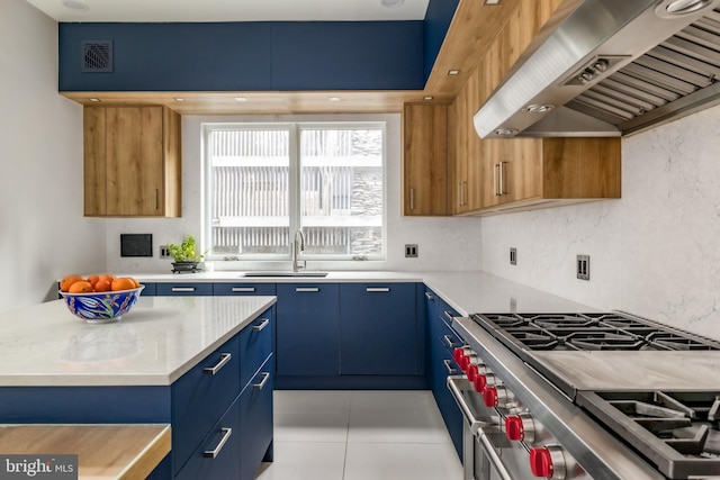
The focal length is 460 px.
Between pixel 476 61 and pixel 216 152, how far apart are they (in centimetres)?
246

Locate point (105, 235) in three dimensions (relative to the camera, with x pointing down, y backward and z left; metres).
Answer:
(-0.04, -4.08, 2.26)

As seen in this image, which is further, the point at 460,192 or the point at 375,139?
the point at 375,139

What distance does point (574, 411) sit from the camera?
843 mm

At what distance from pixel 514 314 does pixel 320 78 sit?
2.38 metres

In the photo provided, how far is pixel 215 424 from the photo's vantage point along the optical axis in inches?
60.7

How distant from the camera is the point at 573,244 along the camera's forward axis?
2.32 m

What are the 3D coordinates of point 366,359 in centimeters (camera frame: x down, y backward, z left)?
(90, -348, -5)

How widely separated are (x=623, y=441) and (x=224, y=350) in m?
1.29

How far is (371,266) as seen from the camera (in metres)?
4.06

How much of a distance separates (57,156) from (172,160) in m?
0.82

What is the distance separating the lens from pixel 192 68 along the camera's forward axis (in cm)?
344

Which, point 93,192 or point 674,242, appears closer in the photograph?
point 674,242

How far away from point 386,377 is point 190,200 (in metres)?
2.27

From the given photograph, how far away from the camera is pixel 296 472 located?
2330 millimetres

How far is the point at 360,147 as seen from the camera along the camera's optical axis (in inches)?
162

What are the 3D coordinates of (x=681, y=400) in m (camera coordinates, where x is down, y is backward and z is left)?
(0.30, -0.85, -0.60)

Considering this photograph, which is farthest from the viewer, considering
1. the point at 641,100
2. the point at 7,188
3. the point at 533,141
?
the point at 7,188

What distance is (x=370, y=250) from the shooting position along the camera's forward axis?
415cm

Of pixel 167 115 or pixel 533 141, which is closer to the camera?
pixel 533 141

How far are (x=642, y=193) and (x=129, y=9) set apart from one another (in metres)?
3.46

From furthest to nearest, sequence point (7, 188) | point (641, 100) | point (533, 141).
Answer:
point (7, 188)
point (533, 141)
point (641, 100)

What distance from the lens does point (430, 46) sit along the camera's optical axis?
3.11 meters
